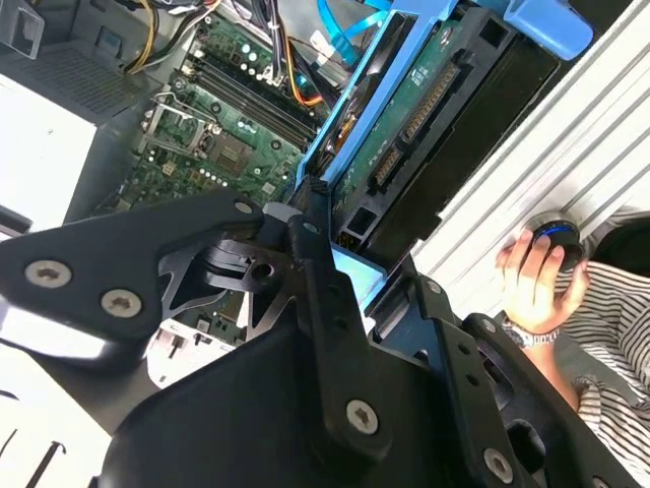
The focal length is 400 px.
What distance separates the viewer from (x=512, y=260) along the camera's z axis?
52.1 centimetres

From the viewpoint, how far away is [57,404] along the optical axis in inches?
2.41

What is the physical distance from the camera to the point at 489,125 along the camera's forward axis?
0.355 feet

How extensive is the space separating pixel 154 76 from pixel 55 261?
421 millimetres

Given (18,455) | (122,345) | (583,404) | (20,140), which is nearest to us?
(122,345)

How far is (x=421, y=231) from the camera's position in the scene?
127 mm

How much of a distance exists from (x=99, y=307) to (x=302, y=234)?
5.8cm

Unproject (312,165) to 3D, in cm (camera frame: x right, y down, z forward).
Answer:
(-0.5, -3.7, 19.3)

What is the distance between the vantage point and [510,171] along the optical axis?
489mm

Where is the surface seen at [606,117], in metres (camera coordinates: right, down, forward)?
(0.323, -0.142, 0.453)

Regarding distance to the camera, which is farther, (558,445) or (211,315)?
(211,315)

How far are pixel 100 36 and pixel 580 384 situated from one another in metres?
0.879

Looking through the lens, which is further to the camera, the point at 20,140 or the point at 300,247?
the point at 20,140

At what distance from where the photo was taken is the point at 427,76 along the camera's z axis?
112 millimetres

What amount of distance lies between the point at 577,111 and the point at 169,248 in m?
0.508

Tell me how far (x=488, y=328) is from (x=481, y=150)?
0.052 meters

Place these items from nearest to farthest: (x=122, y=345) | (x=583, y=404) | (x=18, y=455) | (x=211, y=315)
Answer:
(x=122, y=345) → (x=211, y=315) → (x=583, y=404) → (x=18, y=455)

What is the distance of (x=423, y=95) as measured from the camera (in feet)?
0.364

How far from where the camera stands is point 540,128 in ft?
1.513

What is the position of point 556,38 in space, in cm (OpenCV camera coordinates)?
(5.5, -4.8, 9.4)

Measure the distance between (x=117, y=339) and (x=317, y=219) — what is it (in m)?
0.076

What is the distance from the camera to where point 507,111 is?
10.6 cm

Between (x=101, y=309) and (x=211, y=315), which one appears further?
(x=211, y=315)
